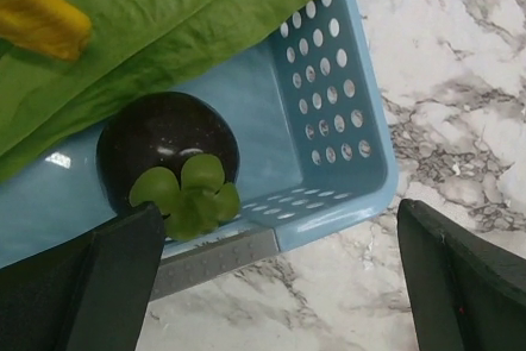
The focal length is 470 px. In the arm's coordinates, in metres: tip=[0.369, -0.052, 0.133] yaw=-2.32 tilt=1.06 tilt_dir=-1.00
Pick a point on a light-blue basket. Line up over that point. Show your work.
Light-blue basket: pixel (333, 99)
Going straight down, the gripper lands at: (238, 212)
Error right in the picture ≈ 0.056 m
Error up in the picture ≈ 0.057 m
Picture right, in the arm's axes = (cos(yaw), sin(yaw)) = (cos(-2.32), sin(-2.32)) = (-0.681, -0.732)
Picture up, in the arm's axes = (-sin(yaw), cos(yaw)) = (0.732, -0.681)
Move = error right × picture right + error up × picture up = 0.056 × (-0.681, -0.732) + 0.057 × (0.732, -0.681) = (0.004, -0.080) m
New position = tip + move = (0.369, -0.052) + (0.004, -0.080) = (0.373, -0.132) m
Distance to move = √(0.004² + (-0.080)²) = 0.080 m
Lined up to begin with (within 0.02 m)? 0.080 ≥ 0.02, so no
